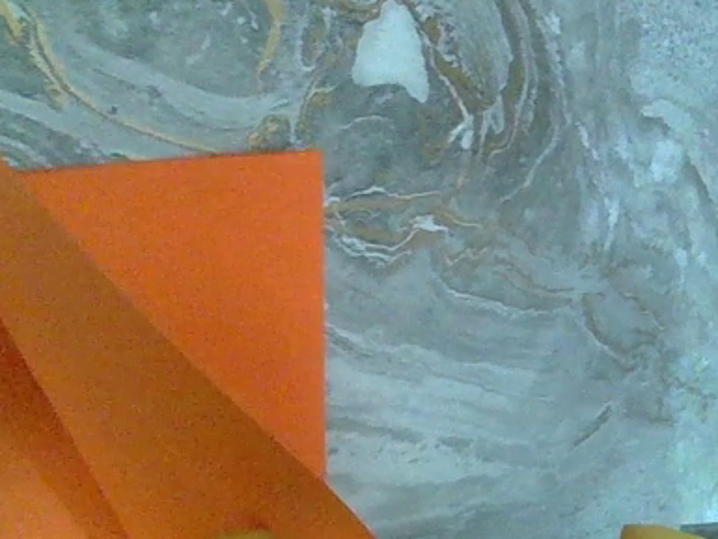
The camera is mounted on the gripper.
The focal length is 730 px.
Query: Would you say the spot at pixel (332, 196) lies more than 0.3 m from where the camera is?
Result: no
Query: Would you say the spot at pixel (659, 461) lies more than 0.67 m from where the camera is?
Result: no
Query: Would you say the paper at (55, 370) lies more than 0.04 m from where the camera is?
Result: yes
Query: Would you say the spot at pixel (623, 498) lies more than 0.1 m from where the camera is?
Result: yes
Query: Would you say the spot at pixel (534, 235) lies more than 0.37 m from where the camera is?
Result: no
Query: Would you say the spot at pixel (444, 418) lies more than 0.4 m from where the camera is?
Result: no
